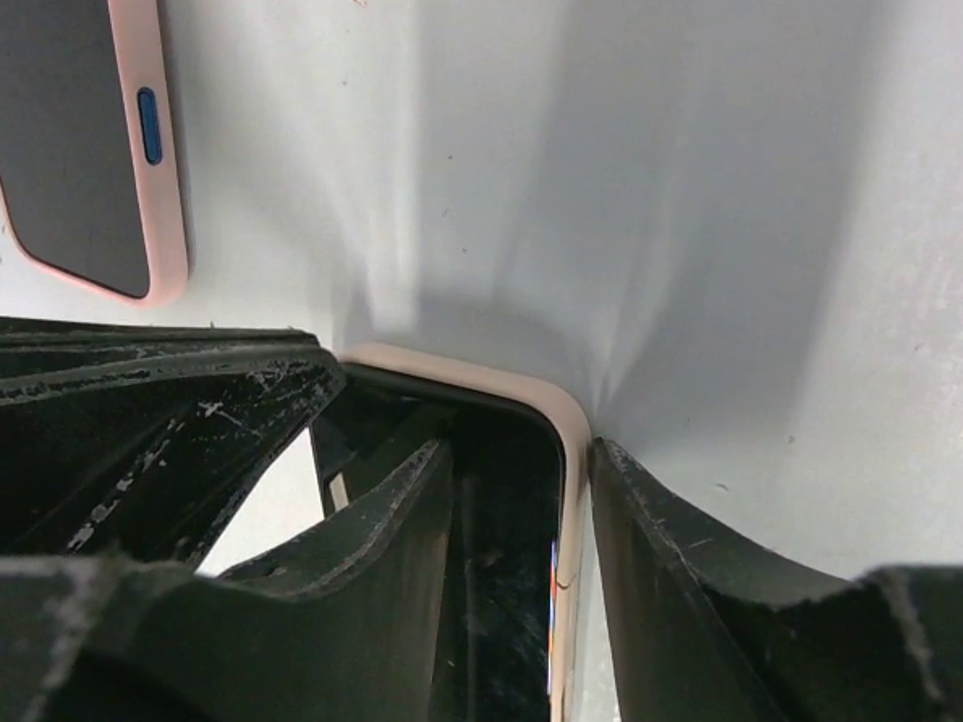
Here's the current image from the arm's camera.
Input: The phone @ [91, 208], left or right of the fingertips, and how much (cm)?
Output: left 12.7
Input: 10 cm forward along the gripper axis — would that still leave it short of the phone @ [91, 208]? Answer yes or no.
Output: No
